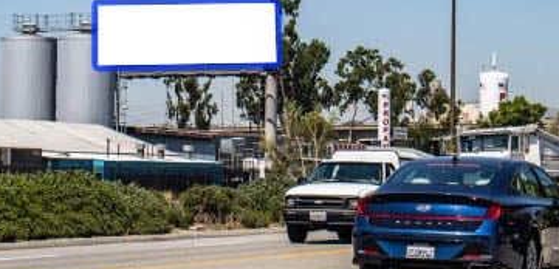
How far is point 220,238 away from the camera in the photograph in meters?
30.7

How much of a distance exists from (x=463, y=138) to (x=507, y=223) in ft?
101

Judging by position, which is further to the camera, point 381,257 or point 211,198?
point 211,198

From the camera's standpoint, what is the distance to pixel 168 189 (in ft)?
169

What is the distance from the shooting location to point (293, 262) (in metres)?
20.7

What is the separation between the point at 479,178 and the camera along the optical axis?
15306mm

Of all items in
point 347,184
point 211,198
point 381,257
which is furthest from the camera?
point 211,198

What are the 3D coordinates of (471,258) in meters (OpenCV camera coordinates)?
(2.08, 1.35, 14.40)

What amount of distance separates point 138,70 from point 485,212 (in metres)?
64.3

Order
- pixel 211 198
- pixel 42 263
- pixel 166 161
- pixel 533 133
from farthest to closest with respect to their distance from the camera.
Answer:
pixel 166 161, pixel 533 133, pixel 211 198, pixel 42 263

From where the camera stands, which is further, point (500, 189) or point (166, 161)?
point (166, 161)

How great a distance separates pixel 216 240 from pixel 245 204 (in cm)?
705

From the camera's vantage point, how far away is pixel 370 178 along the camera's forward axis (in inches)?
1100

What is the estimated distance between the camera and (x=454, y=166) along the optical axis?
15.6 m

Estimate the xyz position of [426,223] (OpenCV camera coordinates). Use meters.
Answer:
(1.62, 0.98, 14.66)

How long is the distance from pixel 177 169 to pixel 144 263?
51073mm

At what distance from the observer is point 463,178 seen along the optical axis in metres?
15.4

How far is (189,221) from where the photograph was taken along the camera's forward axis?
111 ft

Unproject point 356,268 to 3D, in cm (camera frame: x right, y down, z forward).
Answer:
(111, 192, 1906)

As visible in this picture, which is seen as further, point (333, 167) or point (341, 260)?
point (333, 167)

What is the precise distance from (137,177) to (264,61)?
25.0 m

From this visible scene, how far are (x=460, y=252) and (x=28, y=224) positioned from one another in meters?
14.9

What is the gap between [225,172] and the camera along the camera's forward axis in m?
69.4
